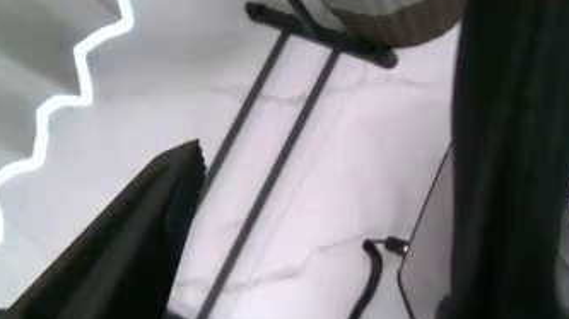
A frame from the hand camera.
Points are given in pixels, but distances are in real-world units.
### Please compute the straight-line distance between pixel x=252, y=202 and pixel x=96, y=186.
roughly 0.40 meters

### Please tell me whether pixel x=7, y=255 or pixel x=438, y=84 is farther from the camera.
Pixel x=7, y=255, by depth.

### What depth would a depth sensor at the camera report for pixel x=311, y=113?
It's roughly 1.25 meters from the lens.

### How far is it from pixel x=7, y=255 over to pixel x=311, y=113?
I get 0.80 meters.

### Work out how far pixel x=252, y=202 is from the camera's viewpoint.
1.23 meters, roughly.

